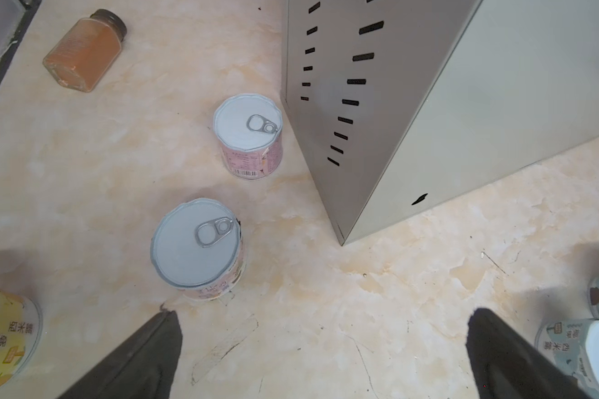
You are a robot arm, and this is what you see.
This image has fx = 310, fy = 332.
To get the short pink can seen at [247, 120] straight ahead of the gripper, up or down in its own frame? down
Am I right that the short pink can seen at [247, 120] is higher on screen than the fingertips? Yes
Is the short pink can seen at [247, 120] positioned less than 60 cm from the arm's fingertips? Yes
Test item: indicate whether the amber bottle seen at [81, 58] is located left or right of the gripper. left
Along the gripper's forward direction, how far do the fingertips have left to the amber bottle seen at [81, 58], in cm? 32.9
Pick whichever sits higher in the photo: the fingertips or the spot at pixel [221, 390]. The fingertips
